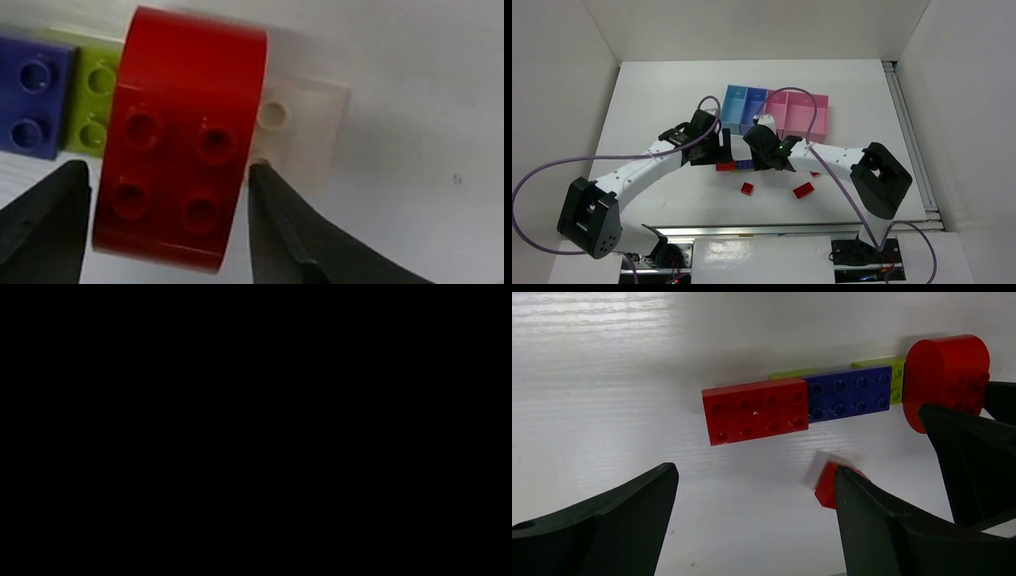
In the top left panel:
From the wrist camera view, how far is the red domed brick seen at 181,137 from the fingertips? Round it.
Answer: 2 centimeters
